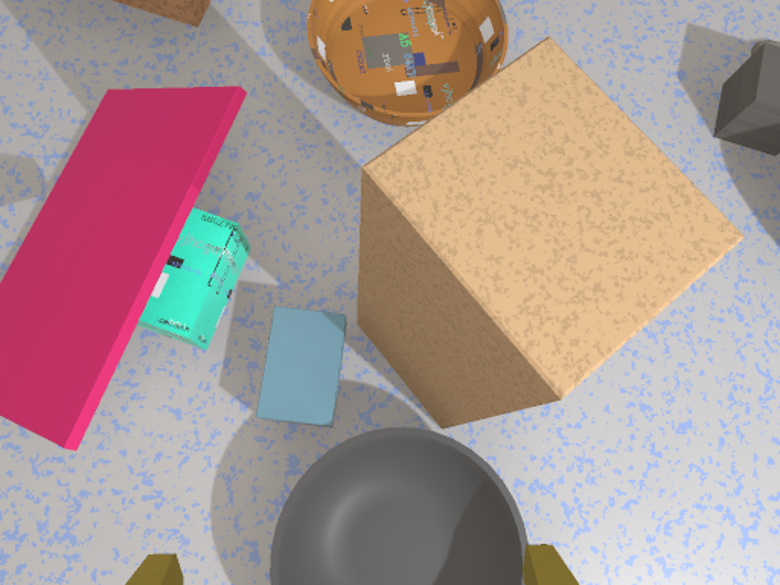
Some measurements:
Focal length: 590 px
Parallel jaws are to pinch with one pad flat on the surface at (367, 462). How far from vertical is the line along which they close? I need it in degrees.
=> Around 49°
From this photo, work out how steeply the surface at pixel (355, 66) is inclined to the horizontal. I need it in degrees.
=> Around 0°
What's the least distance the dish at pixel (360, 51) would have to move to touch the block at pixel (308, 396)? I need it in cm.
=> Around 9.8 cm
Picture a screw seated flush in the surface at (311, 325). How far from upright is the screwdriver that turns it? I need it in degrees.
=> Around 0°
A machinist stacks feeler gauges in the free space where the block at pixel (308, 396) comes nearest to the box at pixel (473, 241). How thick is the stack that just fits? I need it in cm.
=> Around 0.5 cm
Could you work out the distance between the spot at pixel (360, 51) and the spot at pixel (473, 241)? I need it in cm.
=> Around 22.7 cm
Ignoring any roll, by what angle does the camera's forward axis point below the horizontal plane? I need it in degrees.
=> Around 75°
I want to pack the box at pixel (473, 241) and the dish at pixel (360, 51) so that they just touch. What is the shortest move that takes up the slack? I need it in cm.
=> Around 6.1 cm
